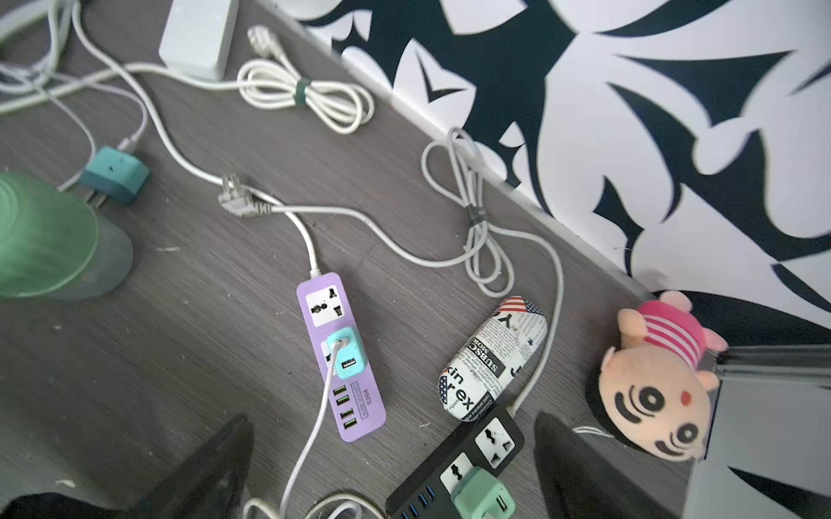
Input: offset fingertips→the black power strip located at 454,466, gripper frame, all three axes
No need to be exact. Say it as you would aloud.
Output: right by fifty-four millimetres, down by two hundred twenty-three millimetres, forward by one hundred eighteen millimetres
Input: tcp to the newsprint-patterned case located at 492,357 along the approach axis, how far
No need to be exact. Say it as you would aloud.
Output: one hundred eighty-four millimetres
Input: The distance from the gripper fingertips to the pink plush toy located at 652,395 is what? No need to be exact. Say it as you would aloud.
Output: three hundred forty-three millimetres
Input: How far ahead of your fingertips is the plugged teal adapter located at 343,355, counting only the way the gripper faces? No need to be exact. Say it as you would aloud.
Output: one hundred thirty-four millimetres
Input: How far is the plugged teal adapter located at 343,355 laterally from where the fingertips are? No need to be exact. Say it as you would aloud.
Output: left by fifty-two millimetres
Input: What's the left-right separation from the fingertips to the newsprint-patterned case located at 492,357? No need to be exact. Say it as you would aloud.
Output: right by one hundred one millimetres
